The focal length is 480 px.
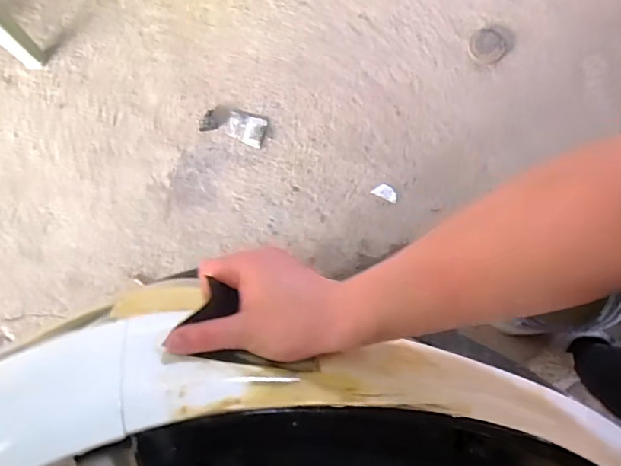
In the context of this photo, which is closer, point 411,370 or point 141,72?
point 411,370

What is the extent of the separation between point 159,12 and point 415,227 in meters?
1.012

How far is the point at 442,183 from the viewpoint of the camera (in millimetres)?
1330

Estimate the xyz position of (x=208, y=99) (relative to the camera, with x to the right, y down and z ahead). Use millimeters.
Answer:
(-296, -389, 1416)

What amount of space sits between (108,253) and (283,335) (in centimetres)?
112.5

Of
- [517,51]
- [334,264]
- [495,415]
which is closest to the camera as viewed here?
[495,415]

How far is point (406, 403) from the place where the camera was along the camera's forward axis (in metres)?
0.371

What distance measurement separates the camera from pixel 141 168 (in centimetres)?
137.6

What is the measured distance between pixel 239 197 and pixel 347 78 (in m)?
0.479

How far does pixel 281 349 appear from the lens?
356 mm

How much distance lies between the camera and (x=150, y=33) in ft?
4.850

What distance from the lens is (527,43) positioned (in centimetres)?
141.0

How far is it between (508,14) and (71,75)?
1.326 meters

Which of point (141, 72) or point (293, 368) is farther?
point (141, 72)

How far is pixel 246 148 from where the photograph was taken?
1.382m

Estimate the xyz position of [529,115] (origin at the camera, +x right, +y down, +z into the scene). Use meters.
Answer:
(0.634, -0.341, 1.355)

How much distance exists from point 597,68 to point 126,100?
1.394m

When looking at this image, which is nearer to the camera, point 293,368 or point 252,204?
point 293,368

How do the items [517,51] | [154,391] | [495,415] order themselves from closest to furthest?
[154,391], [495,415], [517,51]

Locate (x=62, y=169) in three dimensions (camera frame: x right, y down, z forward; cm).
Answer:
(-69.3, -17.8, 139.0)

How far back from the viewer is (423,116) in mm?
1371

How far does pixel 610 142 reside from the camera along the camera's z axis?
298mm

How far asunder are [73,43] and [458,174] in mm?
1213
